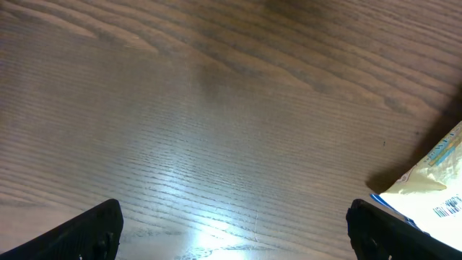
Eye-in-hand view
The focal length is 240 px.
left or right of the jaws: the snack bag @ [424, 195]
right

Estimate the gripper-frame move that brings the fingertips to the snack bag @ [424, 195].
21.8 centimetres right; 11.0 centimetres down; 13.4 centimetres forward

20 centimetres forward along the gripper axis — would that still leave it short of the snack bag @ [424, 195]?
no

